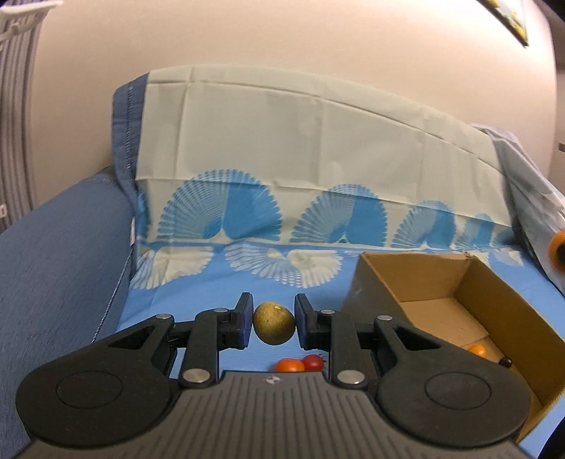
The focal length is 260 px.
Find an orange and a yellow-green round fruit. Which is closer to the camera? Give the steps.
Orange: at (285, 365), depth ≈ 30.4 cm
Yellow-green round fruit: at (273, 321), depth ≈ 13.0 cm
Depths: 13.0 < 30.4
Closer: yellow-green round fruit
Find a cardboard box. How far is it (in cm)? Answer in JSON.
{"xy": [450, 295], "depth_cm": 45.4}
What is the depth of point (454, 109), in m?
0.765
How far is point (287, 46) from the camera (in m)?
0.600
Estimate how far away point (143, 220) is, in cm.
51.1
